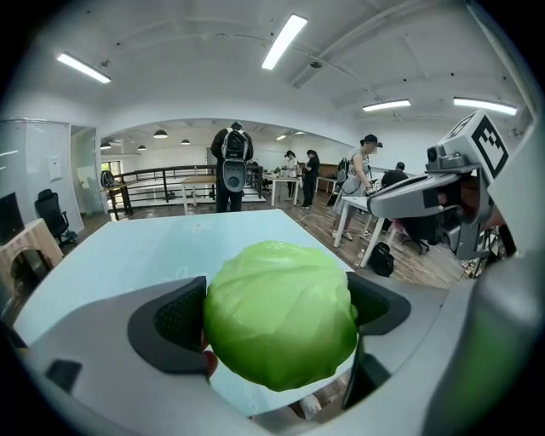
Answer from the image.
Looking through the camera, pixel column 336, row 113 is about 120.2 inches away.
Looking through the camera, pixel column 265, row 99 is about 94.3 inches away.
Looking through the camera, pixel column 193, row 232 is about 19.7 inches away.
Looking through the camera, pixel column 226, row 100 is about 84.7 inches away.
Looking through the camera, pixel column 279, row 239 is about 20.1 inches away.
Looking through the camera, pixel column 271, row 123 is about 106.6 inches away.
